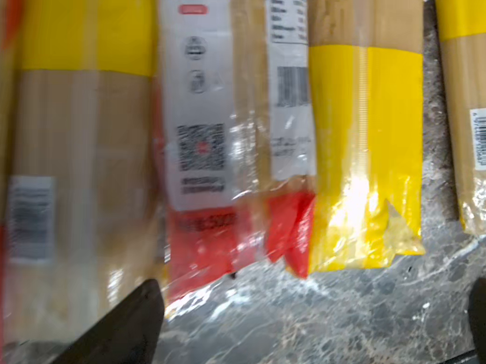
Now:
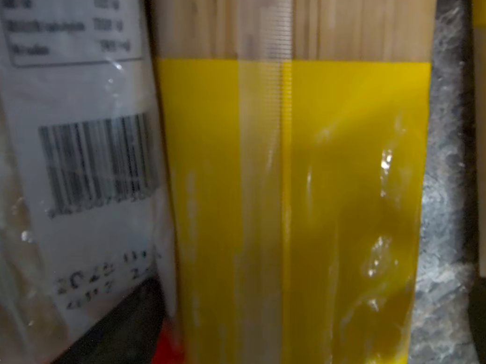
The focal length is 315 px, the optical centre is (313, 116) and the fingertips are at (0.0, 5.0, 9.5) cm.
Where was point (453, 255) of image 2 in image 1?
[440, 164]
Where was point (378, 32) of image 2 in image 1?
[401, 38]
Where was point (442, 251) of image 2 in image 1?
[434, 161]
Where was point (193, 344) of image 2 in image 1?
[327, 177]
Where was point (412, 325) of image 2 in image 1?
[422, 201]
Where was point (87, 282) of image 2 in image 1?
[284, 144]
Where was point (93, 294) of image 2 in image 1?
[286, 151]
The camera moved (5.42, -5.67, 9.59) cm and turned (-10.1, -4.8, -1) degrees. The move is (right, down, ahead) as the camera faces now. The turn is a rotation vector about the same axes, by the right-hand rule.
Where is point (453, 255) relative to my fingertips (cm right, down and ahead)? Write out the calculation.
Match in image 1: (440, 164)
Lens distortion: small
With the camera's turn undone = (440, 164) rotated by (10.1, 4.8, 1) degrees = (470, 111)
Shift in y = 111 − 255 = -144 px
Pixels from centre = 111 − 116 = -5 px
Depth = (focal length × move down − pixels from centre × move ahead) ÷ shift = (315 × (-5.67) − (-5) × 9.59) ÷ (-144) = (-1786.05 − (-47.95)) ÷ (-144) = -1738.1 ÷ (-144) = 12.1 cm
Right of the camera ≈ 5.4 cm
Down from the camera ≈ 5.0 cm
Offset = (right, down, depth) − fingertips = (5.4, 5.0, 12.1) − (0.0, 5.0, 9.5) = (5.4, 0.0, 2.6) cm
Between the fingers? no
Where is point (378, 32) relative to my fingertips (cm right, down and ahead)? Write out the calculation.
Match in image 1: (401, 38)
Lens distortion: small
With the camera's turn undone = (401, 38) rotated by (10.1, 4.8, 1) degrees = (439, -26)
Shift in x = 439 − 378 = 61 px
Pixels from centre = 439 − 313 = 126 px
Depth = (focal length × move right − pixels from centre × move ahead) ÷ shift = (315 × 5.42 − 126 × 9.59) ÷ 61 = (1707.3 − 1208.34) ÷ 61 = 498.96 ÷ 61 = 8.2 cm
Right of the camera ≈ 1.7 cm
Down from the camera ≈ -2.0 cm
Offset = (right, down, depth) − fingertips = (1.7, -2.0, 8.2) − (0.0, 5.0, 9.5) = (1.7, -7.0, -1.3) cm
Between the fingers? no
